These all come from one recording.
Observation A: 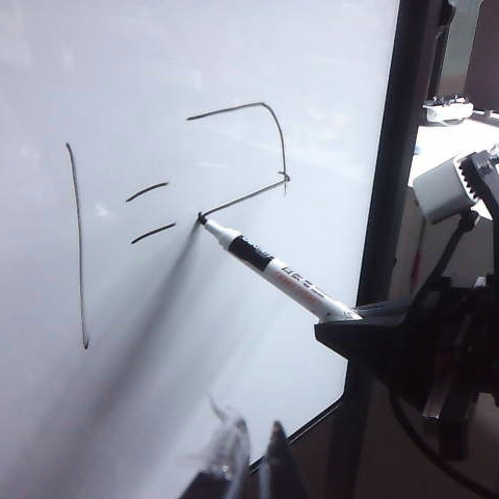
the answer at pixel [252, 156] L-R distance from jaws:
left 3 centimetres
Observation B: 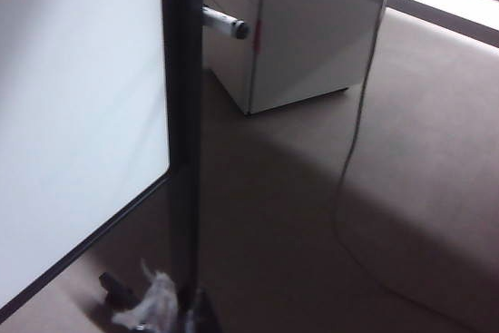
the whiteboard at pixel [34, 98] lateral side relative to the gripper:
left
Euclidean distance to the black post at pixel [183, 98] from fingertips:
33 centimetres
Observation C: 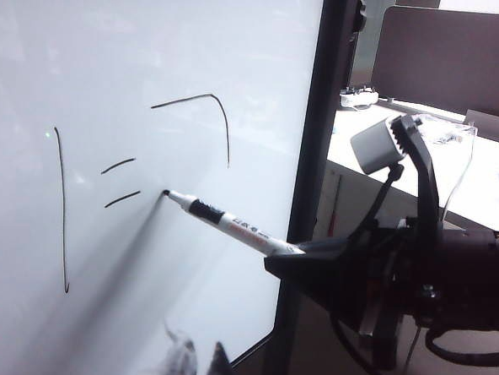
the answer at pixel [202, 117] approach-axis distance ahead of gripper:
25 centimetres
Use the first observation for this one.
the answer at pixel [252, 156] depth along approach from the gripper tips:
25 centimetres
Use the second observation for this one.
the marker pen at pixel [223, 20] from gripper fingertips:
30 centimetres
